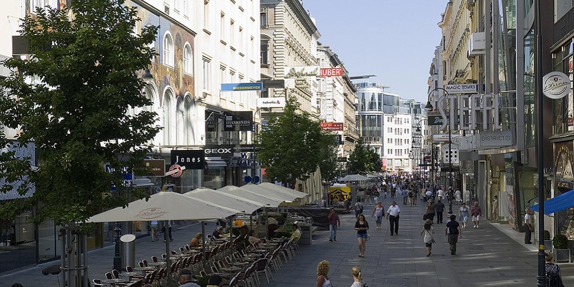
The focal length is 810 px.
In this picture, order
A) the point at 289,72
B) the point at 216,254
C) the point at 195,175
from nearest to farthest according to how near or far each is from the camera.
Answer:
the point at 216,254 → the point at 195,175 → the point at 289,72

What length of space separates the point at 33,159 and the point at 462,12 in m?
55.5

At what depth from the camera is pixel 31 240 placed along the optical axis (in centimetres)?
2581

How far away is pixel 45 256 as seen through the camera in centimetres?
2664

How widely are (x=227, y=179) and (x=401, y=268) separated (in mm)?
31788

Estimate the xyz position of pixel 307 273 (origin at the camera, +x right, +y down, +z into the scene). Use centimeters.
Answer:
(61, 379, 2352)

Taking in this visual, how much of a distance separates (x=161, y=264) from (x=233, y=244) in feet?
16.8

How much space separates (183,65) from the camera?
43.8 meters

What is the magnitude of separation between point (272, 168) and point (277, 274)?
2403 cm

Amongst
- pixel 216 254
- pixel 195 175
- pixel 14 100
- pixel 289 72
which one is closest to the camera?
pixel 14 100

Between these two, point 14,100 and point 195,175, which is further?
point 195,175

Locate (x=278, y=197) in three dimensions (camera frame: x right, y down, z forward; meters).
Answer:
(-0.29, 1.89, 28.36)

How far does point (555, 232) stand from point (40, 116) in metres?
19.2

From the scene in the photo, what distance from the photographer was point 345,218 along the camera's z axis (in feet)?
165

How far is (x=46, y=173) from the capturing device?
14.1 metres

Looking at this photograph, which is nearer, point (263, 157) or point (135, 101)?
point (135, 101)

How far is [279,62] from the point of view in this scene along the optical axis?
75.9 m

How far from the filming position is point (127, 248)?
77.3 feet

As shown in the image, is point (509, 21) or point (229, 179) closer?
point (509, 21)

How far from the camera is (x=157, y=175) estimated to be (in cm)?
3438

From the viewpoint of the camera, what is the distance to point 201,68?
47.5m

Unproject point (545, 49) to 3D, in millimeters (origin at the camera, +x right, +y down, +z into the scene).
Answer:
(9352, -3405, 29203)

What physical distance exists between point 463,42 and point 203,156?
40.9m
